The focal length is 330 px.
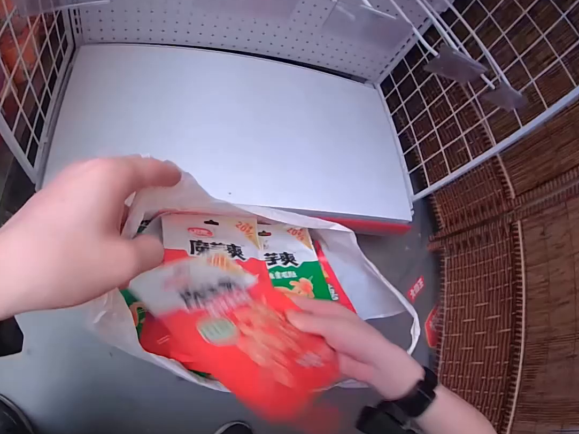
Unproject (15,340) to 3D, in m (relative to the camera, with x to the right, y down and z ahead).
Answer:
(-0.169, 0.080, 0.143)

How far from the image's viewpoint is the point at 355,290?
0.530 meters

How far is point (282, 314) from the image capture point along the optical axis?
34.7cm

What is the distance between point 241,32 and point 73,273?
0.616 metres

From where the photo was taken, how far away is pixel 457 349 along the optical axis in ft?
2.290

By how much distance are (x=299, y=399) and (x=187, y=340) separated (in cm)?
11.7

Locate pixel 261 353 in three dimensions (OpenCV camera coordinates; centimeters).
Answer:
(-2.1, 12.1, 27.5)

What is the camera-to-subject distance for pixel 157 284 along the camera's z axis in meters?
0.341

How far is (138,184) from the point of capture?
0.539 feet

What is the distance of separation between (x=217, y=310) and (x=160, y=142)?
31.6 centimetres

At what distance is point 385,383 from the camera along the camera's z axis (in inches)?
12.38

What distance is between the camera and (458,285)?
0.763 meters

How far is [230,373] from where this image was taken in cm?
24.5

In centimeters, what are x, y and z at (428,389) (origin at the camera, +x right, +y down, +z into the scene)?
(16.6, 17.9, 30.4)

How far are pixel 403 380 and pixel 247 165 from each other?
406mm

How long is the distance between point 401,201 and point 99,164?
0.619m

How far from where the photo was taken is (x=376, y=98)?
78.4 centimetres
